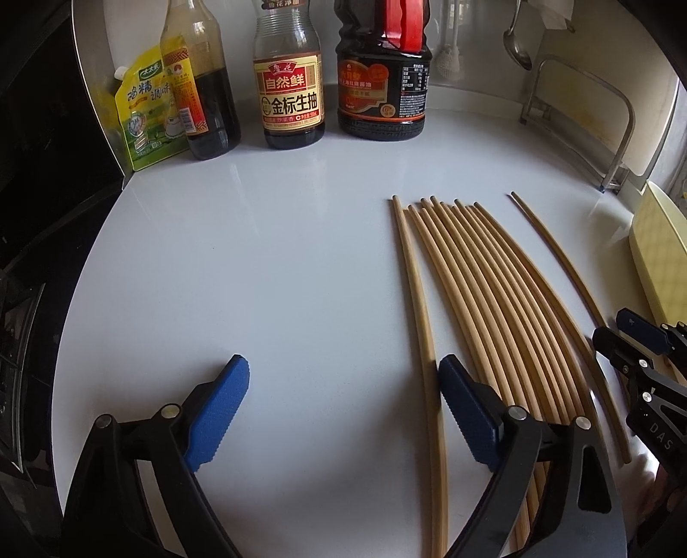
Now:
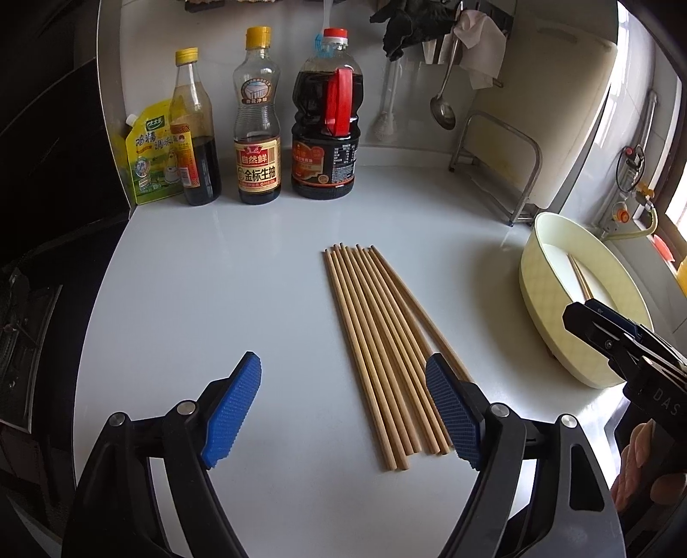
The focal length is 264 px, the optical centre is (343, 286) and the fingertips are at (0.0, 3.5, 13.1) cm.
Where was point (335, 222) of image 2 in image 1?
[401, 170]
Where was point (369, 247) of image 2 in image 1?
[472, 205]
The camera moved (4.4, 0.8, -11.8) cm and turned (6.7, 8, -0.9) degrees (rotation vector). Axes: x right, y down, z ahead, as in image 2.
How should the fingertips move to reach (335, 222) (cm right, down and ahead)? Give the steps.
Same point in image 1: (401, 170)
Lens distortion: too large to triangulate
Estimated depth ≈ 35.2 cm
Right of the camera ≈ -1.2 cm
Down from the camera ≈ -8.8 cm
Offset = (right, down, depth) − fingertips = (-1.2, -8.8, 35.2) − (0.0, 3.5, 13.1) = (-1.2, -12.3, 22.1) cm
Would the fingertips close on that exact spot? no
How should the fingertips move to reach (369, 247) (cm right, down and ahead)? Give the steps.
Same point in image 1: (472, 205)
Lens distortion: too large to triangulate
Estimated depth ≈ 32.5 cm
Right of the camera = (x − centre x) × depth / focal length = (369 − 343) × 32.5 / 264 = 3.2 cm
Down from the camera = (y − centre y) × depth / focal length = (247 − 286) × 32.5 / 264 = -4.8 cm
Offset = (right, down, depth) − fingertips = (3.2, -4.8, 32.5) − (0.0, 3.5, 13.1) = (3.2, -8.3, 19.4) cm
Would the fingertips close on that exact spot? no
